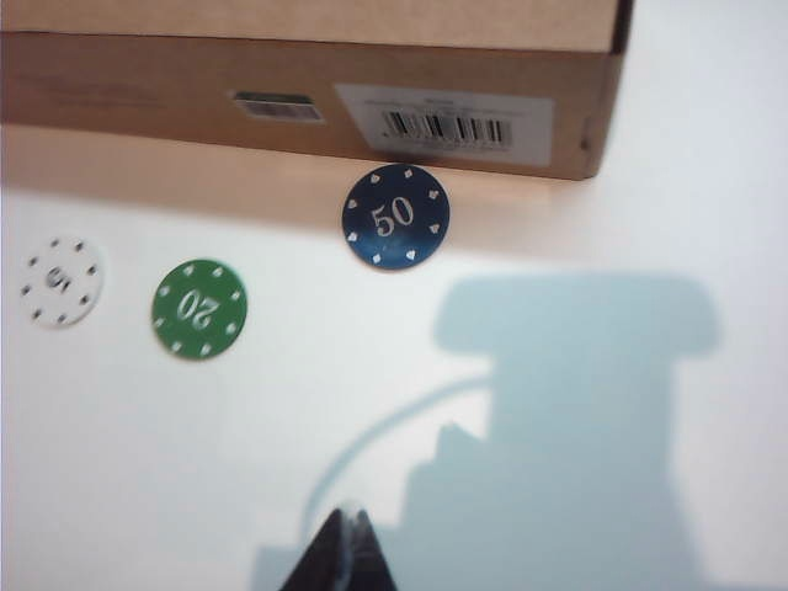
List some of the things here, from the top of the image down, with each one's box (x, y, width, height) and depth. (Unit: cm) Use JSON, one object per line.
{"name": "brown cardboard box", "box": [2, 0, 630, 179], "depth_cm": 13.8}
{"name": "blue poker chip", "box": [342, 164, 107, 106], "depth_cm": 19.6}
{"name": "white poker chip", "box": [21, 236, 82, 92], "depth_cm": 22.5}
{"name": "green poker chip", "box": [151, 260, 96, 100], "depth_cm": 20.8}

